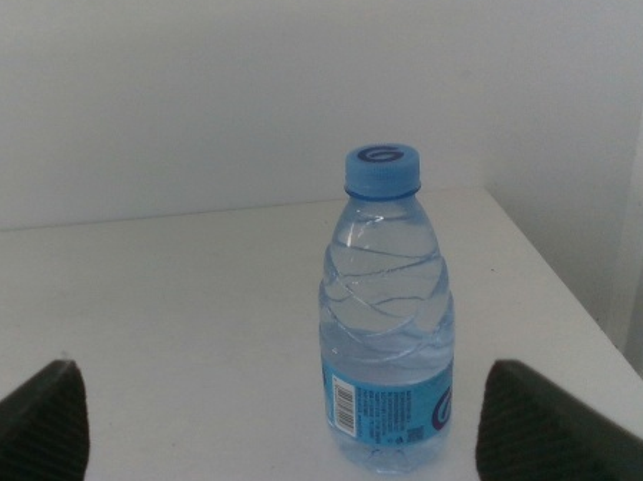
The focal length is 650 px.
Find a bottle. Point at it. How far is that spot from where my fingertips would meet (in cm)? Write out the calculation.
Where the fingertips would meet: pixel (285, 408), depth ≈ 11.9 cm
Bottle: pixel (388, 315), depth ≈ 27.9 cm
Ahead = object depth − fingertip depth = 27.9 − 11.9 = 16.0 cm
Right of the fingertips ≈ 5.3 cm
Down from the fingertips ≈ 0.3 cm
Straight-line distance = √(ahead² + right² + down²) = √(16.0² + 5.3² + 0.3²) = 16.9 cm
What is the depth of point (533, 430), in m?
0.098
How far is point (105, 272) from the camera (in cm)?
55.3
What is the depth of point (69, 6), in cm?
56.1
